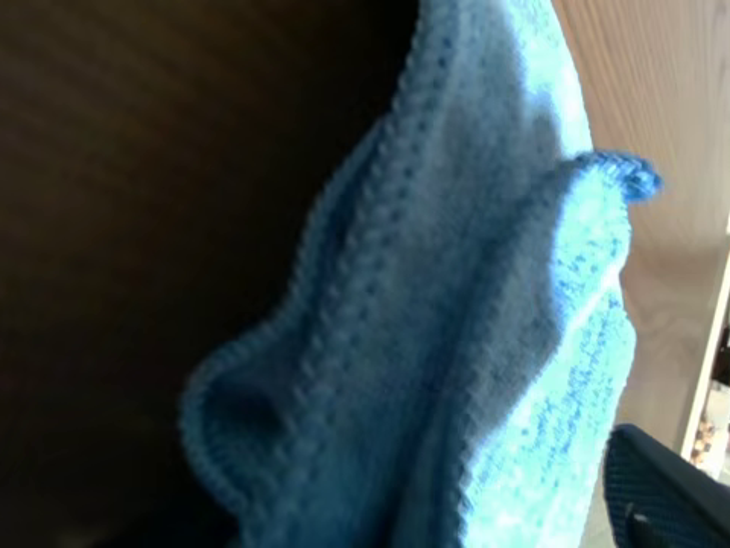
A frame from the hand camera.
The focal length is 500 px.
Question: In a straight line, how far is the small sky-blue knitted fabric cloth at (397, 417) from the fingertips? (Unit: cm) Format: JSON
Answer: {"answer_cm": 3}

